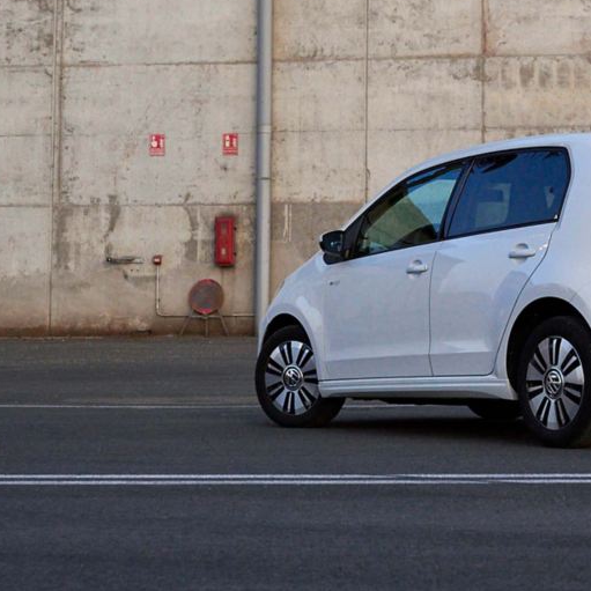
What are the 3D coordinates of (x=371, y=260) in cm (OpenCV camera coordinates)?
(44, -20, 980)

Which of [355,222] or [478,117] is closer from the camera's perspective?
[355,222]

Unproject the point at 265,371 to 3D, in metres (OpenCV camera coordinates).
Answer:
(-0.18, 0.46, 10.43)

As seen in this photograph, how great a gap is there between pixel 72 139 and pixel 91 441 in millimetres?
14795

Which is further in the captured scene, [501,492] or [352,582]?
[501,492]

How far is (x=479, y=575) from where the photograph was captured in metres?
4.60

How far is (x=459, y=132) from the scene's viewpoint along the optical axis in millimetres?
22706

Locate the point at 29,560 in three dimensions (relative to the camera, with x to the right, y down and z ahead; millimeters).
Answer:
(-767, 763, 4982)

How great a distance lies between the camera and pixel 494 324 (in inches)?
343

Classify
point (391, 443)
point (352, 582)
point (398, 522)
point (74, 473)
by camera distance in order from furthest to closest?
1. point (391, 443)
2. point (74, 473)
3. point (398, 522)
4. point (352, 582)

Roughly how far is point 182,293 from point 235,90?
2.84 m

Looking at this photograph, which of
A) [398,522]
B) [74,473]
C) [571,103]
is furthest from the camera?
[571,103]

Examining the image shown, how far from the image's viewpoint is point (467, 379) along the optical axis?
888 centimetres

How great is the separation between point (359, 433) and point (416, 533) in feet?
14.2

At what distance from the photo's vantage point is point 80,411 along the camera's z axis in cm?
1187

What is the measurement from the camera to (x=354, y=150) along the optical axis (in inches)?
903

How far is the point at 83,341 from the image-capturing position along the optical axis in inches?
873

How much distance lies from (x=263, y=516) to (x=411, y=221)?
161 inches

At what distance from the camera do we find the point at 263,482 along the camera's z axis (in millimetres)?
6872

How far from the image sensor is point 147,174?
23332 mm

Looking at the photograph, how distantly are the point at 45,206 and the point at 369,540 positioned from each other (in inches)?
738

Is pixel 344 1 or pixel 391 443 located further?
pixel 344 1

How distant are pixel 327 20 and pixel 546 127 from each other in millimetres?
3304
